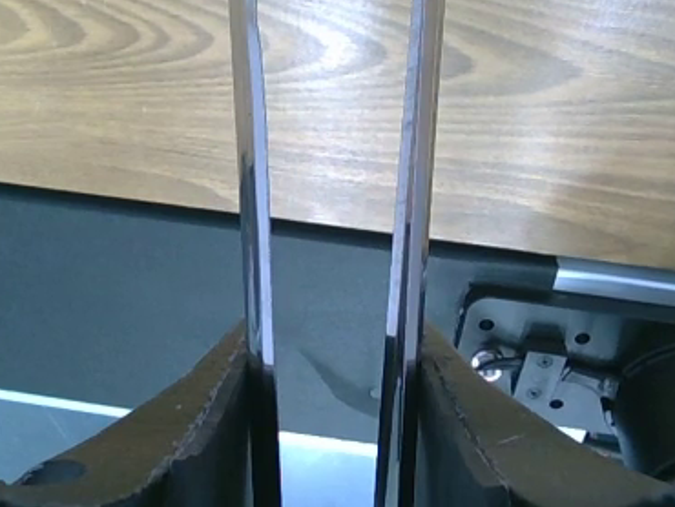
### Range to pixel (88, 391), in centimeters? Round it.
It's about 36 cm away.

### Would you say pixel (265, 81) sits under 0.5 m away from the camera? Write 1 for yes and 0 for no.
1

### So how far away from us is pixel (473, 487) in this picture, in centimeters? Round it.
Approximately 7 cm.

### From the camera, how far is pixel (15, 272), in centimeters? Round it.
Its depth is about 32 cm.

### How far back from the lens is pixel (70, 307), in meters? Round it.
The depth is 0.33 m.

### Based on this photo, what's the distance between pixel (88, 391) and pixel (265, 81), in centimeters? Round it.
My estimate is 20 cm.

